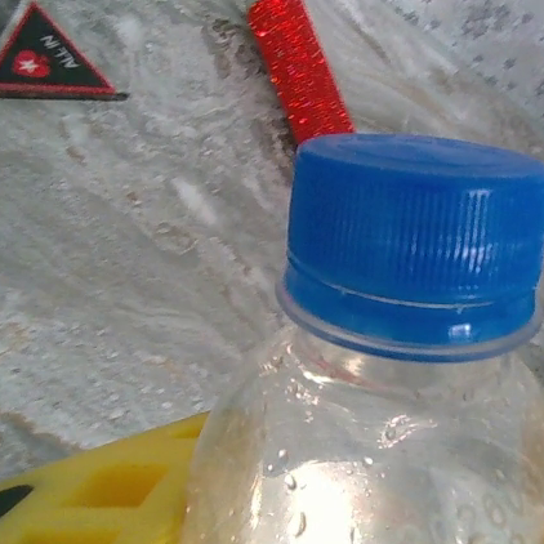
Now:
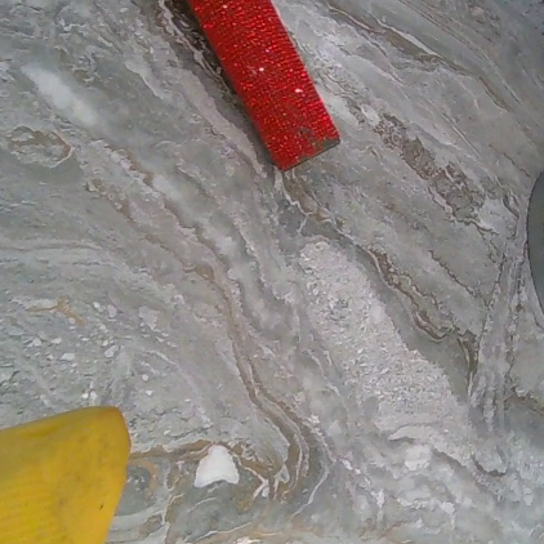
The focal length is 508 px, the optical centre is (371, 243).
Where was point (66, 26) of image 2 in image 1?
[206, 151]
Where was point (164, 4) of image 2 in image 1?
[277, 137]
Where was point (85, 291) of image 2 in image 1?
[187, 354]
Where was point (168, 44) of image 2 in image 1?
[276, 167]
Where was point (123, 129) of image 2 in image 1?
[233, 229]
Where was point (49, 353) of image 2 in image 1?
[153, 400]
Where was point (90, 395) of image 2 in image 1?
hidden
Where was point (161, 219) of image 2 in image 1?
[252, 303]
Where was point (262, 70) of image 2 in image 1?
hidden
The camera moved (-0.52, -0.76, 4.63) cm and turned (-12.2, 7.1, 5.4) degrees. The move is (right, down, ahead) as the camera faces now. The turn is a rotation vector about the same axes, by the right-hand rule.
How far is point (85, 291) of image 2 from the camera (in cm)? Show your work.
Same point in image 1: (187, 354)
Lens distortion: small
Corrected for the turn = (187, 354) rotated by (12.2, -7.1, -5.4) degrees = (125, 267)
Shift in x = 125 - 85 = 40 px
Pixels from centre = 125 - 371 = -246 px
Depth = (focal length · move right - pixels from centre · move ahead) / shift = (508 · (-0.52) - (-246) · 4.63) / 40 = (-264.16 - (-1138.98)) / 40 = 874.82 / 40 = 21.9 cm
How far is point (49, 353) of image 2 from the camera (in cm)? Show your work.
Same point in image 1: (153, 400)
Lens distortion: small
Corrected for the turn = (153, 400) rotated by (12.2, -7.1, -5.4) degrees = (98, 316)
Shift in x = 98 - 49 = 49 px
Pixels from centre = 98 - 371 = -273 px
Depth = (focal length · move right - pixels from centre · move ahead) / shift = (508 · (-0.52) - (-273) · 4.63) / 49 = (-264.16 - (-1263.99)) / 49 = 999.83 / 49 = 20.4 cm
